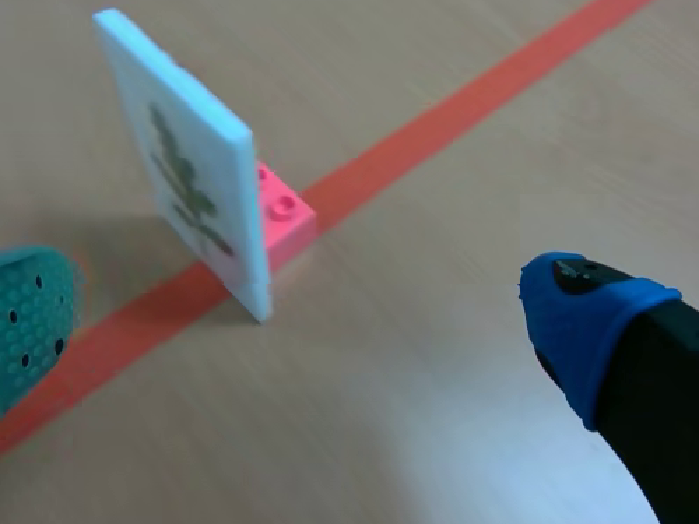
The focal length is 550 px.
How far off is the small pink-red brick located at (281,211) from whoever took this picture? Use a full sentence.
Answer:
Along the camera's viewing axis, the small pink-red brick located at (281,211) is 7.8 inches out.
Who is nearer to the camera, the spot at (523,24) or the spot at (13,463)? Use a full sentence.
Answer:
The spot at (523,24) and the spot at (13,463) differ in depth, and the closer of them is the spot at (13,463).
From this vantage point, how far off is the card located at (189,164)? Use a full sentence.
Answer:
The depth of the card located at (189,164) is 5.8 inches.
